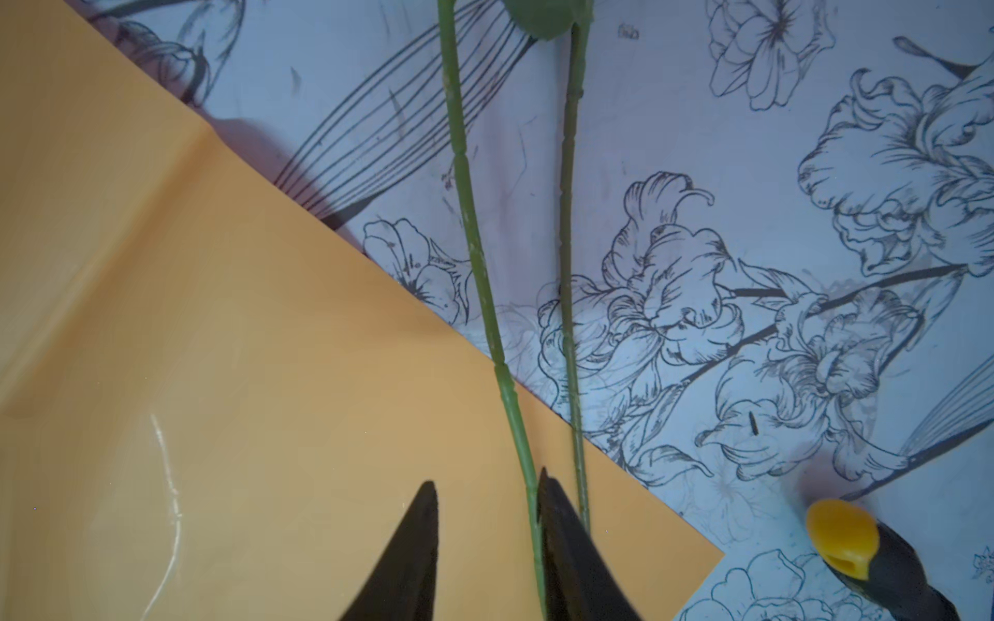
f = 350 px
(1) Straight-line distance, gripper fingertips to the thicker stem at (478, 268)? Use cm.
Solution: Around 7.6 centimeters, I'd say.
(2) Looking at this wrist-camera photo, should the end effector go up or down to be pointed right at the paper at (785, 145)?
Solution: The gripper should go up.
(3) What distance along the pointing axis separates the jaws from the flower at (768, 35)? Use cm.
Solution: 10.5 centimeters from the fingertips.
